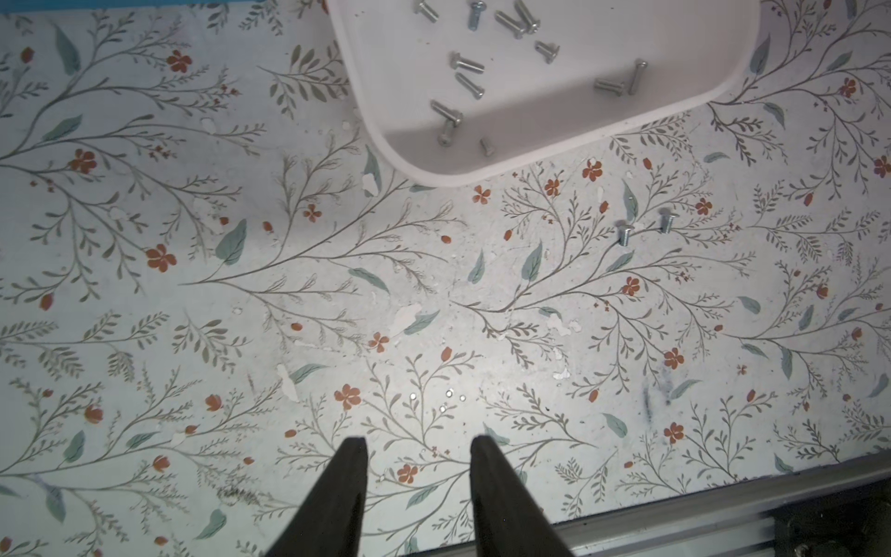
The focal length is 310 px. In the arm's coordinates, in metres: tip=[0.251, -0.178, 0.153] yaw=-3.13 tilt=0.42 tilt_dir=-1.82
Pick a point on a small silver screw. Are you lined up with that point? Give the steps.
Small silver screw: pixel (459, 62)
Where the gripper would land: (405, 332)
Error right in the image ≈ 0.042 m
Error up in the image ≈ 0.188 m
Image right, in the arm's axes = (cos(yaw), sin(yaw)) = (cos(-3.13), sin(-3.13)) = (-1.000, -0.012)
Image up, in the arm's axes = (-sin(yaw), cos(yaw)) = (0.012, -1.000)
Move = error right * image right + error up * image up = 0.042 * (-1.000, -0.012) + 0.188 * (0.012, -1.000) = (-0.040, -0.189) m
New position = tip + move = (0.251, -0.178) + (-0.040, -0.189) = (0.211, -0.367) m
Distance to move = sqrt((-0.040)^2 + (-0.189)^2) = 0.193 m
Lined up (within 0.02 m)? 0.193 >= 0.02, so no
